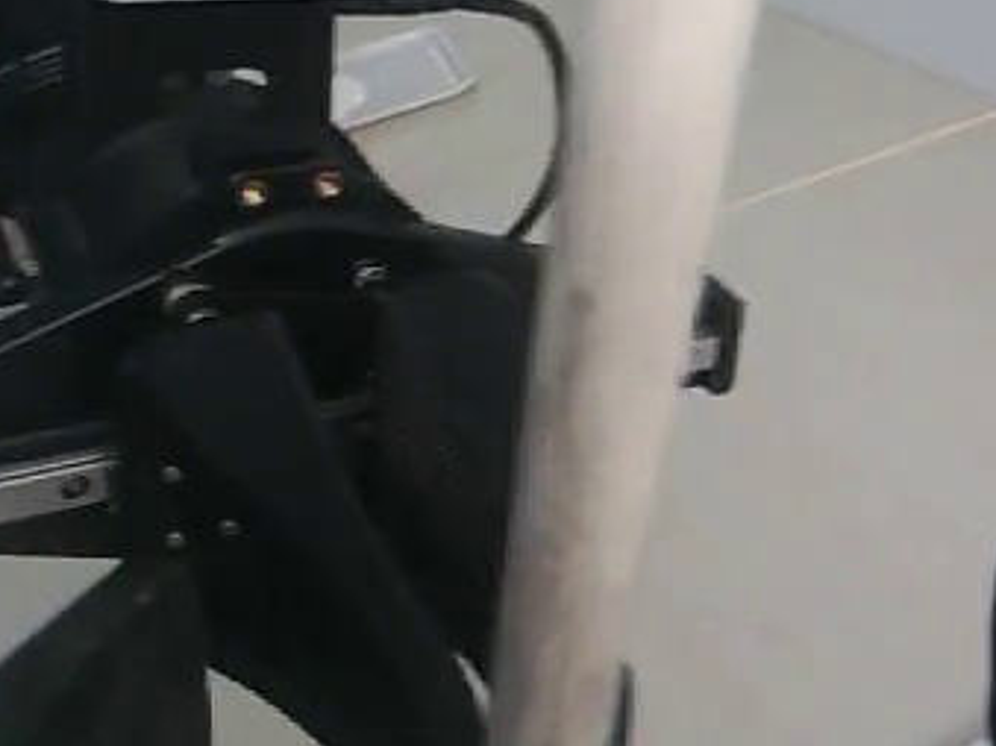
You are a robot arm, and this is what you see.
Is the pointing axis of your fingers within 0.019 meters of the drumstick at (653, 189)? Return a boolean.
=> false
